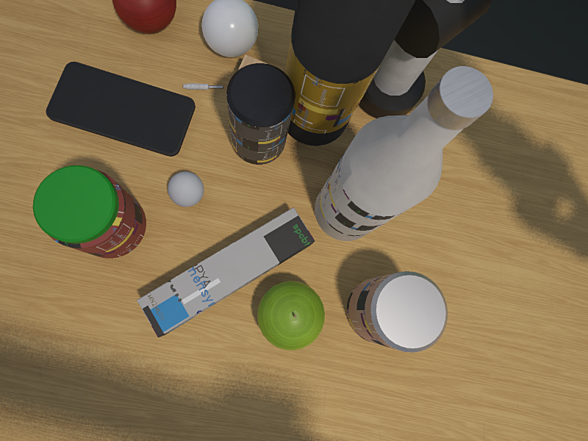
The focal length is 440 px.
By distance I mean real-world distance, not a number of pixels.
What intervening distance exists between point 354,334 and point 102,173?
0.318 meters

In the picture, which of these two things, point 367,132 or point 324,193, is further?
point 324,193

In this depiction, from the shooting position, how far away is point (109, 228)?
0.396 m

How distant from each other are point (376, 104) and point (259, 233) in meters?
0.211

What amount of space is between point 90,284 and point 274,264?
0.674 feet

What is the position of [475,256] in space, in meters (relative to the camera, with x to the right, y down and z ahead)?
(0.222, 0.044, 0.537)

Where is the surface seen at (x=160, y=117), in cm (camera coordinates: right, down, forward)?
(-15.8, -12.2, 52.0)

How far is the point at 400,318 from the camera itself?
402 mm

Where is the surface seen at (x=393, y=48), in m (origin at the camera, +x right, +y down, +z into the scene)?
(0.104, -0.181, 0.460)

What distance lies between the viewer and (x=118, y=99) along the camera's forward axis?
51.9 cm

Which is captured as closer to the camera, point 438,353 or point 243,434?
point 243,434

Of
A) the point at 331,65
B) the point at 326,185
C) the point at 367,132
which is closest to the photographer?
the point at 367,132

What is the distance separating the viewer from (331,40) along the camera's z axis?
33.4 cm

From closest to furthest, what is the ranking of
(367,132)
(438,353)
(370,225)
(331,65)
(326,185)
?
(367,132) → (331,65) → (370,225) → (326,185) → (438,353)

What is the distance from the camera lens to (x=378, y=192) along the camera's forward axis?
0.333m

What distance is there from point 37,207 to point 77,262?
0.400 feet

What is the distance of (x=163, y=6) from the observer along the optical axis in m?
0.502

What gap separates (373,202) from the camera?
347 millimetres

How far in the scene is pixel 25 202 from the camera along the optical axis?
1.621 ft

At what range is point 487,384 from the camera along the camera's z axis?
0.508m

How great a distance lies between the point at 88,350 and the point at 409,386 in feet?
1.168

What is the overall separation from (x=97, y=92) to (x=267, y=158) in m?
0.217
